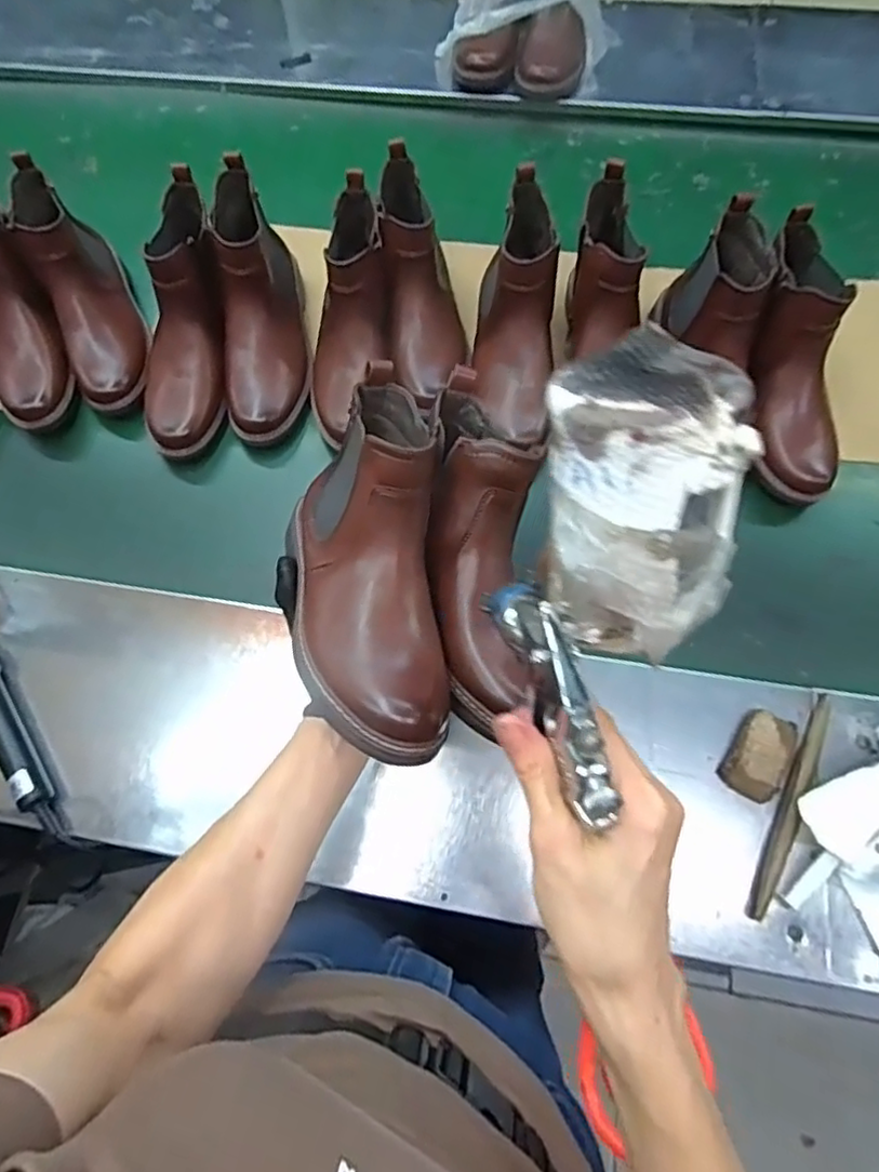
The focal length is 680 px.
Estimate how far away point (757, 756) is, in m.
0.58
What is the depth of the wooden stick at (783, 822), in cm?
57.1
